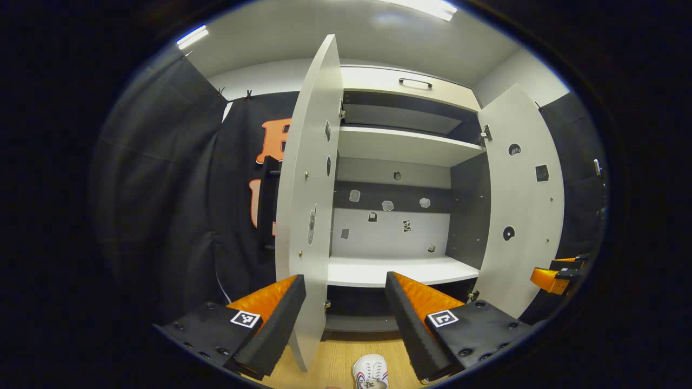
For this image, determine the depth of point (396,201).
62.0 cm
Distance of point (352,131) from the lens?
44.8 cm
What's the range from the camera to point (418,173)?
62.4 cm
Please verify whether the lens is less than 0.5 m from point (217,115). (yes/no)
no
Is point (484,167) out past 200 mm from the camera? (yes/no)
yes
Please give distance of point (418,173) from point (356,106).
37.4 cm
